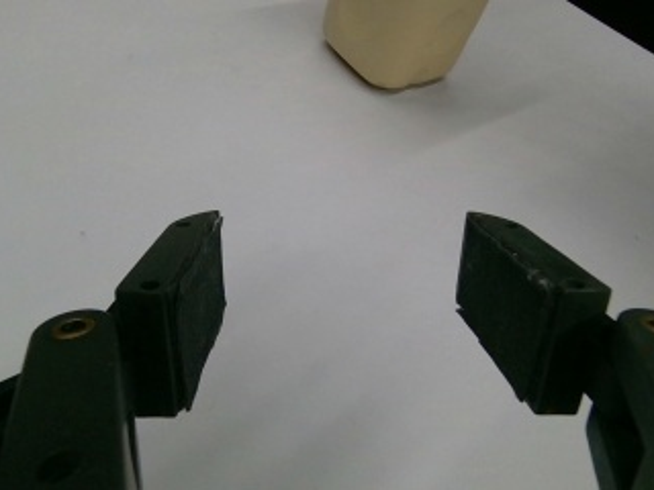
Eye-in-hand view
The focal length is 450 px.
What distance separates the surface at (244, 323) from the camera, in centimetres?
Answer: It's roughly 18.3cm from the lens.
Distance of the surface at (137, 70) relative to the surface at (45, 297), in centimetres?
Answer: My estimate is 15.7cm.
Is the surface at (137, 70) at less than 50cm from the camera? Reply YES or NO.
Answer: YES
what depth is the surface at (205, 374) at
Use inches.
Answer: Approximately 6.6in.
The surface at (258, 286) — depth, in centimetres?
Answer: Around 19.5cm.
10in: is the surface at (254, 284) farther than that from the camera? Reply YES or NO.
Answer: NO
